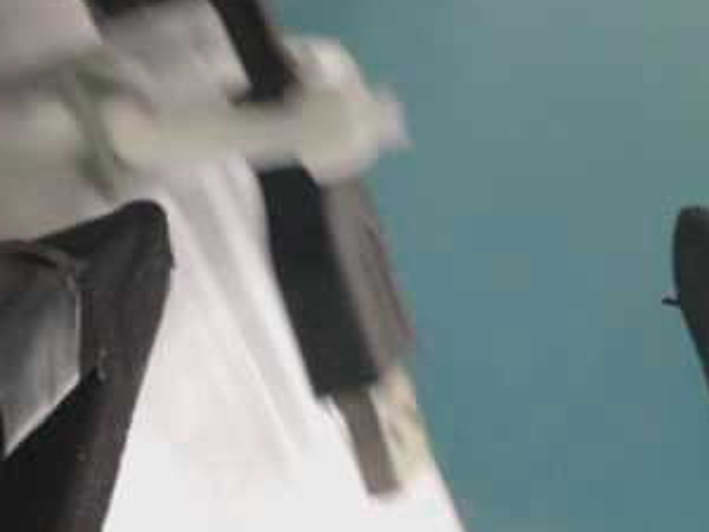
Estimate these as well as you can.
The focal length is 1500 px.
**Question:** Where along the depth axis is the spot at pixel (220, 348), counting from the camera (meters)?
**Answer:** 0.183 meters or so.

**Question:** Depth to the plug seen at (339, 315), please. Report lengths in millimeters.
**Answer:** Close to 142 millimeters.

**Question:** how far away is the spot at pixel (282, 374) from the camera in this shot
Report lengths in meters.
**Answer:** Estimated at 0.188 meters.

